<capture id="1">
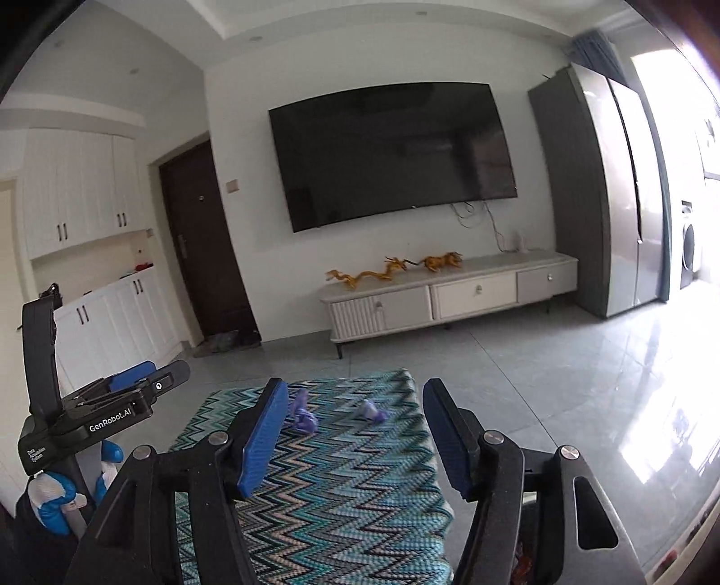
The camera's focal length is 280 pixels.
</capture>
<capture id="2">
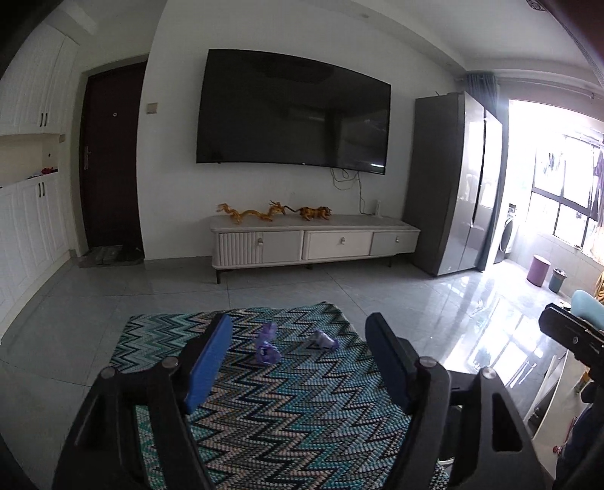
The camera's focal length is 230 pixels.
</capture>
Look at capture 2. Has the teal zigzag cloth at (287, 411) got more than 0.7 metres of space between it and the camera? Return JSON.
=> {"result": false}
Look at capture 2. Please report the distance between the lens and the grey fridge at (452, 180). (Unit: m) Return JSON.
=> {"result_m": 1.61}
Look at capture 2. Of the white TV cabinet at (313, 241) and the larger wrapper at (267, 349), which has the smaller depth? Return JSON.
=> {"result": "larger wrapper"}
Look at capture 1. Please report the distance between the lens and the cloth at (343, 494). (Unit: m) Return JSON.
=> {"result_m": 0.37}
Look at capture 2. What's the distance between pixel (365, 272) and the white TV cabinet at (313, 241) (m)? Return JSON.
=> {"result_m": 0.59}
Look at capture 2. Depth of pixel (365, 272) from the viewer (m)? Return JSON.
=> {"result_m": 1.95}
